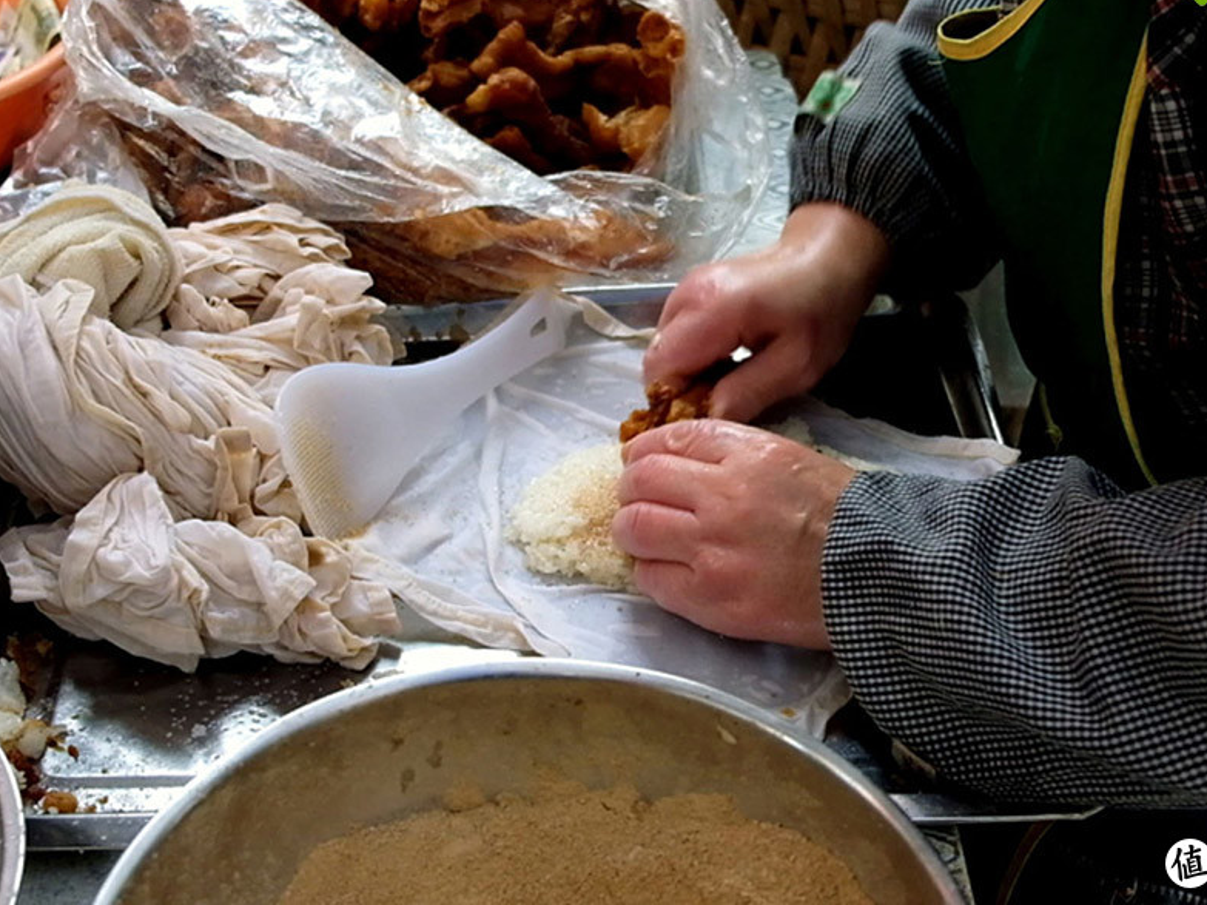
the white cloth at <597, 615> z distance from camera:
958 mm
